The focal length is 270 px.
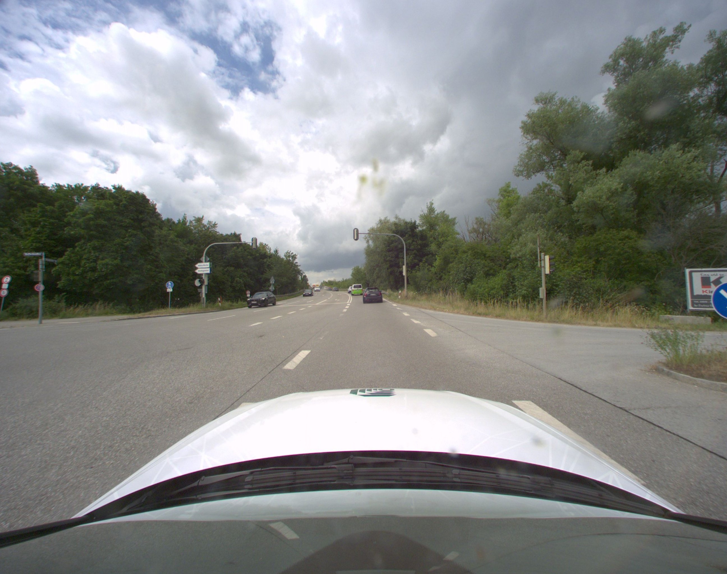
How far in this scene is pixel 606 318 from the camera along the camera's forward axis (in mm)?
12102

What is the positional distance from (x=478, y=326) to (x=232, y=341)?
8.43 meters

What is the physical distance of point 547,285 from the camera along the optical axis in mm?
14664

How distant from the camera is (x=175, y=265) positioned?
114ft

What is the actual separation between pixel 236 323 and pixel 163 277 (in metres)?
18.4

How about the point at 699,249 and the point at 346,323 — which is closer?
the point at 346,323

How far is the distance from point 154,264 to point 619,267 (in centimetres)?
3512

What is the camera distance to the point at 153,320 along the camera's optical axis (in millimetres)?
16435

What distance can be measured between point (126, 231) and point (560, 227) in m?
39.4

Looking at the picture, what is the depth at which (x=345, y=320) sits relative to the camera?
12328 millimetres

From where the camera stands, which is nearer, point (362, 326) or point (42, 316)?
point (362, 326)

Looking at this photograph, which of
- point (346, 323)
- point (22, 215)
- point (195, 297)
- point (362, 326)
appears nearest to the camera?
point (362, 326)

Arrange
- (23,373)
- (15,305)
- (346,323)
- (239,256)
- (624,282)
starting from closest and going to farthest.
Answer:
(23,373)
(346,323)
(624,282)
(15,305)
(239,256)

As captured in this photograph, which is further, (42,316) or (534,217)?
(534,217)

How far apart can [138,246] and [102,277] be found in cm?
370

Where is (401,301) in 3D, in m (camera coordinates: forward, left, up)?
(21.73, -2.62, -1.26)

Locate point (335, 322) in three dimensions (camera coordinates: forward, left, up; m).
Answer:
(11.73, 1.45, -1.59)

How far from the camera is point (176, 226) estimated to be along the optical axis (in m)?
41.3

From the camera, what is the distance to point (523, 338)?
7.85 meters

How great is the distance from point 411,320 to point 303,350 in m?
6.40

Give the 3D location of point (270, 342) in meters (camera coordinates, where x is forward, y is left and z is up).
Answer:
(7.70, 2.77, -1.59)

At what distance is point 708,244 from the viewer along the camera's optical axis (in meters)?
14.1

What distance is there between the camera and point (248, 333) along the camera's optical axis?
9.43 meters
